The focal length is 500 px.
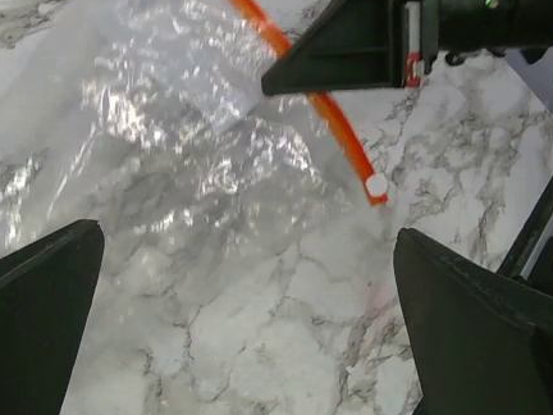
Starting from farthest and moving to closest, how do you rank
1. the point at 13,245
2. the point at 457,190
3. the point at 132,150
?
1. the point at 457,190
2. the point at 132,150
3. the point at 13,245

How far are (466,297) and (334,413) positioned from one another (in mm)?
374

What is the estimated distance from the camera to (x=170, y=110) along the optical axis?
451mm

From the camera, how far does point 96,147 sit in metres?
0.412

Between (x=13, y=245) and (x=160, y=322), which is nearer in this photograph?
(x=13, y=245)

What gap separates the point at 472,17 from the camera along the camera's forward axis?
30.1 cm

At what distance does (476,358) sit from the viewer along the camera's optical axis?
0.305 ft

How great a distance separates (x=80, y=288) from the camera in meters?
0.133

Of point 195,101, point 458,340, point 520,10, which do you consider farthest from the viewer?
point 195,101

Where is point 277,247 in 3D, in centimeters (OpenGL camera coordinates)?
(0.0, -3.6, -45.7)

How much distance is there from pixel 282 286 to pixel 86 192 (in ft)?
0.604

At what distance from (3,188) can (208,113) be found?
0.187m

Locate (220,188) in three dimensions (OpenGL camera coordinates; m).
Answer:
(-0.050, 0.017, -0.450)

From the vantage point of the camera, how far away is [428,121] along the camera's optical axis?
1.933 feet

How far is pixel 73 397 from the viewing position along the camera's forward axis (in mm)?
355

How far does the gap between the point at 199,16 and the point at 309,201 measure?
21.7 centimetres

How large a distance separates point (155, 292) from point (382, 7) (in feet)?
0.877

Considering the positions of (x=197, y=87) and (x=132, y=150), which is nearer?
(x=132, y=150)

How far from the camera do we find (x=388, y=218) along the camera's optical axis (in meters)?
0.521

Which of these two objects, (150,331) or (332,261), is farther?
(332,261)

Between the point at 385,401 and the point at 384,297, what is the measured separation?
0.303ft

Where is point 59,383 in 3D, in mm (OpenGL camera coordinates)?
(-53, -43, -122)

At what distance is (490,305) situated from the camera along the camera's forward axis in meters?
0.089
